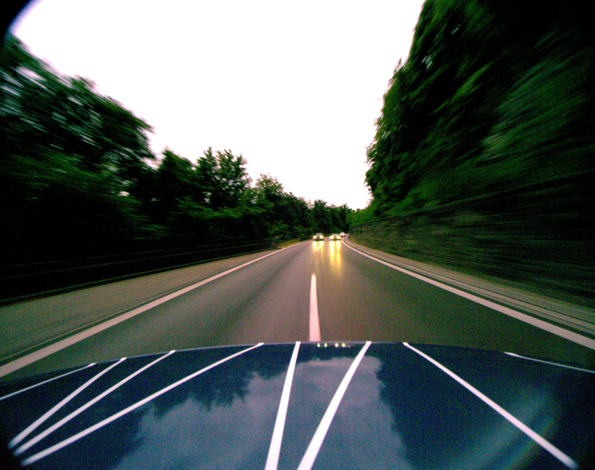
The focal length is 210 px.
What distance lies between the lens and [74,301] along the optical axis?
22.9 feet

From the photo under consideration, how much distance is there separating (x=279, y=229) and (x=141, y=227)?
33091 mm

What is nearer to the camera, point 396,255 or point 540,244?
point 540,244

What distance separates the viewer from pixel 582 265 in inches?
153

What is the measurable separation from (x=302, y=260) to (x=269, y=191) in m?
47.8

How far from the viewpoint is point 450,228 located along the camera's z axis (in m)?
7.62

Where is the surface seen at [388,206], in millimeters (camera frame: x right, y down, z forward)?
(13207, -4479, 30785)

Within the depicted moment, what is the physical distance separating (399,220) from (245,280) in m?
9.41

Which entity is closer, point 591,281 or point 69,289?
point 591,281

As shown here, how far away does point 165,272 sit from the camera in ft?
40.2

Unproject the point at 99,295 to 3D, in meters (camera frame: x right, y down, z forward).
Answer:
(-7.16, 2.09, 7.52)

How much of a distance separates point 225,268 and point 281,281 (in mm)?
5065

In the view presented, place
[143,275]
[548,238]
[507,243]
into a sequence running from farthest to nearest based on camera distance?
1. [143,275]
2. [507,243]
3. [548,238]

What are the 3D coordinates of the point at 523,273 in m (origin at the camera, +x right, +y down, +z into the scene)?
(5.35, 0.86, 4.98)

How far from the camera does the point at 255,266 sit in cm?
1138

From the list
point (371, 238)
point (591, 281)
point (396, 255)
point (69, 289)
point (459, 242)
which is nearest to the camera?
point (591, 281)

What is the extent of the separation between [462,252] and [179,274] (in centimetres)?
1254

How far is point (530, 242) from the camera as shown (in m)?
4.84

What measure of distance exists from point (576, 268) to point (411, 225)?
6.89 metres

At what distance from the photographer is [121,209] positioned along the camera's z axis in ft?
43.2

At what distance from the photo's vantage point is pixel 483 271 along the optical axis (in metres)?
6.12

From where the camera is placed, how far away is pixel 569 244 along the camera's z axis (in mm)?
4056

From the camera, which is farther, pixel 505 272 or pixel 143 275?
pixel 143 275
